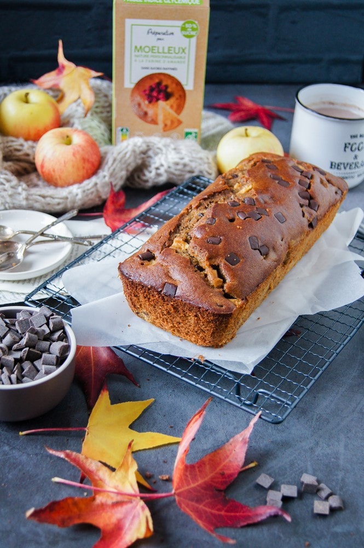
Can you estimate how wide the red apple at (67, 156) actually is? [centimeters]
7.3 cm.
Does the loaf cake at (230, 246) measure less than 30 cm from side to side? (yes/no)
Yes.
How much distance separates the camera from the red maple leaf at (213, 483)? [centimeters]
71.7 cm.
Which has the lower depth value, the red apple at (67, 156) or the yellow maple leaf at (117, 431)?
The yellow maple leaf.
